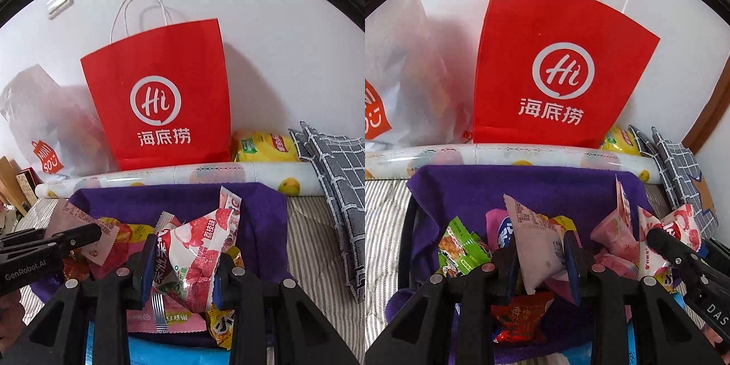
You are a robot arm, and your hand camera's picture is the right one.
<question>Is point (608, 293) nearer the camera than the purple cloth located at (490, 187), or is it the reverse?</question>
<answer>Looks like point (608, 293).</answer>
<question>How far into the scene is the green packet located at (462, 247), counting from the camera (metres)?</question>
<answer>It's roughly 0.102 metres from the lens.</answer>
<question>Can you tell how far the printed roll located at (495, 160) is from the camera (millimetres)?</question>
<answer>The depth is 210 millimetres.</answer>
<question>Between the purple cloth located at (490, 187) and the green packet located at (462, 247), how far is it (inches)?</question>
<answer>4.7 inches or so.</answer>
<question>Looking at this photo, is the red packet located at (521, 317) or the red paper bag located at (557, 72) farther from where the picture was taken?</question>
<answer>Probably the red paper bag.</answer>
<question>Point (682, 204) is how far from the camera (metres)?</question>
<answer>It's roughly 0.271 metres from the lens.</answer>
